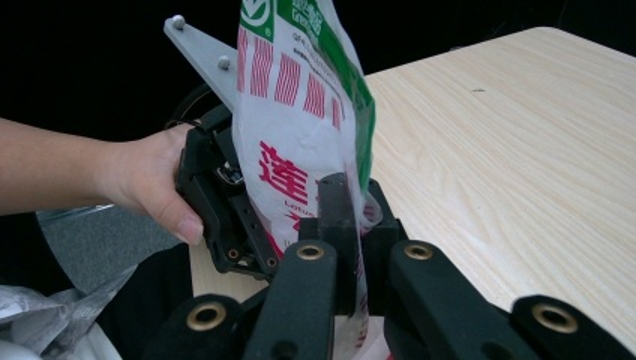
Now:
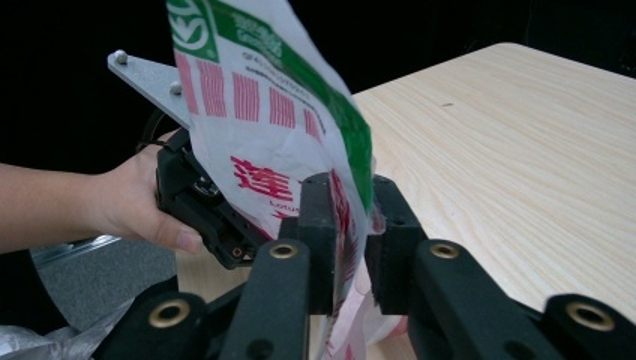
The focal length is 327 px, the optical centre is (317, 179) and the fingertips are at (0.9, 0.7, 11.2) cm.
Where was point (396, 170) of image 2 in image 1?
[421, 156]
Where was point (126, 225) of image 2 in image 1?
[136, 197]
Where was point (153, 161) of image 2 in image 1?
[182, 138]
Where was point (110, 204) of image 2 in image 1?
[125, 173]
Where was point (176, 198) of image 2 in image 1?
[193, 180]
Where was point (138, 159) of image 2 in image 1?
[166, 134]
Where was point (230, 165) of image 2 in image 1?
[257, 151]
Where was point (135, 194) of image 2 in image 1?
[154, 168]
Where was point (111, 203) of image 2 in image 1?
[127, 172]
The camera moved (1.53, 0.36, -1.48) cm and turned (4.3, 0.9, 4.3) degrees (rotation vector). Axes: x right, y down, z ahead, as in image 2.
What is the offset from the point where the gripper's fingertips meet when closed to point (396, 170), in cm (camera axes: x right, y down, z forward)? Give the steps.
Same point in image 1: (421, 156)
Lens distortion: small
With the camera's turn undone = (421, 156) rotated by (-4.3, -0.9, -4.3) degrees = (414, 173)
Shift in x = 414 − 396 = 18 px
Pixels from centre = 414 − 317 = 97 px
Depth = (focal length × move right − pixels from centre × move ahead) ÷ shift = (327 × 1.53 − 97 × (-1.48)) ÷ 18 = (500.31 − (-143.56)) ÷ 18 = 643.87 ÷ 18 = 35.8 cm
Right of the camera = (x − centre x) × depth ÷ focal length = (396 − 317) × 35.8 ÷ 327 = 8.6 cm
Down from the camera = (y − centre y) × depth ÷ focal length = (170 − 179) × 35.8 ÷ 327 = -1.0 cm
From the fingertips = (right, down, depth) − fingertips = (8.6, -1.0, 35.8) − (0.9, 0.7, 11.2) = (7.7, -1.7, 24.6) cm
Between the fingers? no
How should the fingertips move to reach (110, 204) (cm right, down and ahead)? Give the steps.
Same point in image 1: (125, 173)
Lens distortion: small
With the camera's turn undone = (125, 173) rotated by (-4.3, -0.9, -4.3) degrees = (118, 212)
Shift in x = 118 − 110 = 8 px, too small to triangulate
Depth by eye ≈ 22.8 cm
Right of the camera ≈ -14.6 cm
Down from the camera ≈ 1.8 cm
From the fingertips = (right, down, depth) − fingertips = (-14.6, 1.8, 22.8) − (0.9, 0.7, 11.2) = (-15.5, 1.1, 11.6) cm
Between the fingers? no
